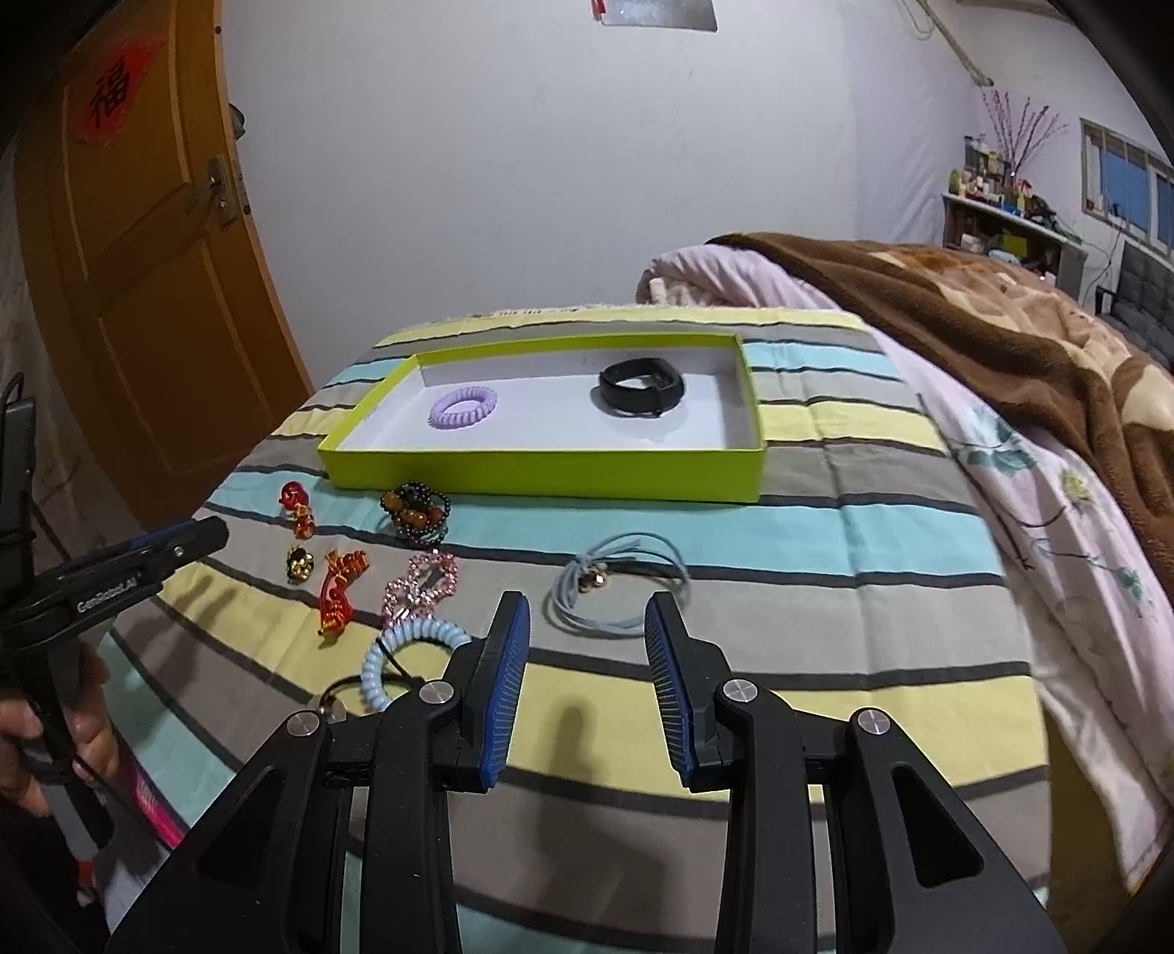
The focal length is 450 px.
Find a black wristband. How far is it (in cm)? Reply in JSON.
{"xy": [662, 395], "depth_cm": 28.7}
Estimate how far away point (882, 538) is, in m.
0.19
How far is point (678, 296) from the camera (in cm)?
68.2
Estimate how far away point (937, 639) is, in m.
0.14
